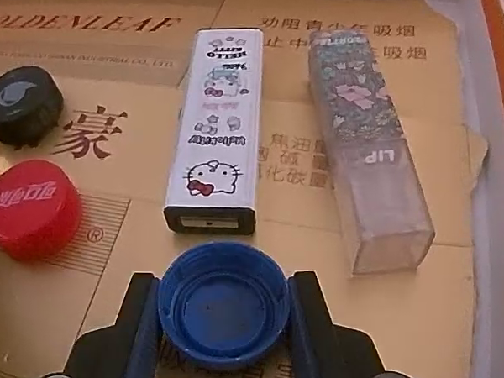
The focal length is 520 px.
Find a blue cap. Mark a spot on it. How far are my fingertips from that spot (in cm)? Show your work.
Where the fingertips would meet: pixel (232, 297), depth: about 12.9 cm
Blue cap: pixel (225, 293), depth: about 12.1 cm
Forward = object depth - fingertip depth = 12.1 - 12.9 = -0.8 cm
Right of the fingertips: about -0.2 cm
Down from the fingertips: about -0.3 cm
Total distance = sqrt(forward^2 + right^2 + down^2) = sqrt((-0.8)^2 + (-0.2)^2 + (-0.3)^2) = 0.9 cm
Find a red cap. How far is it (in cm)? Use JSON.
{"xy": [34, 207], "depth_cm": 14.2}
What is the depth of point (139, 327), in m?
0.093
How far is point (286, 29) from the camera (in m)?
0.208
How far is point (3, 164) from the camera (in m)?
0.170
